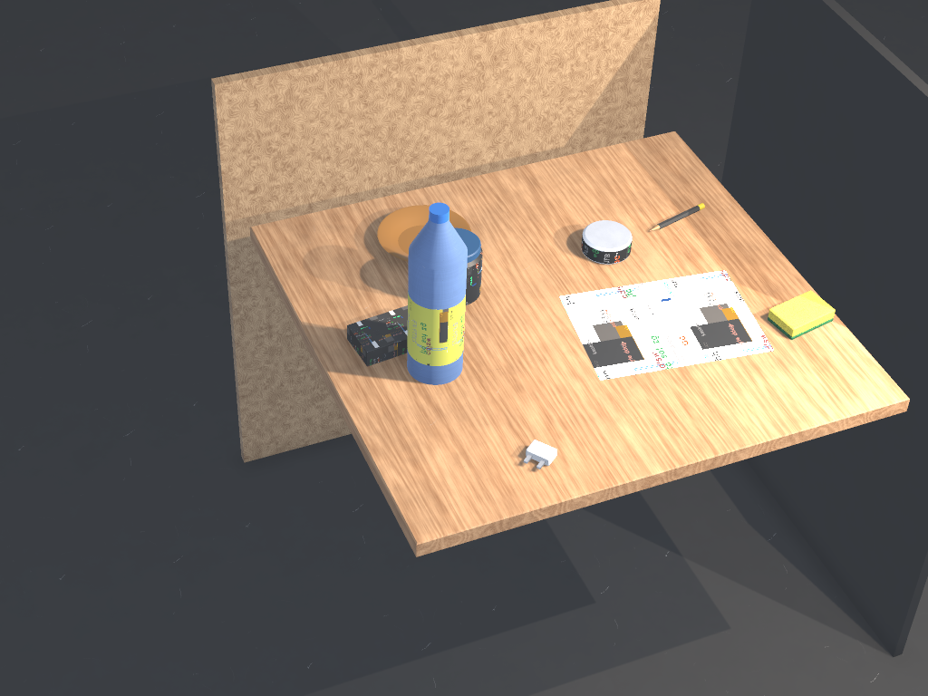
**Is the bottle at <436, 300> set back farther from the camera than the pencil at <679, 217>? (yes/no)**
no

**What's the depth to the spot at <670, 3>?**
about 4.89 m

**Give the 3D distance separating the sponge at <801, 314> and the spot at <670, 3>.**
about 2.33 m

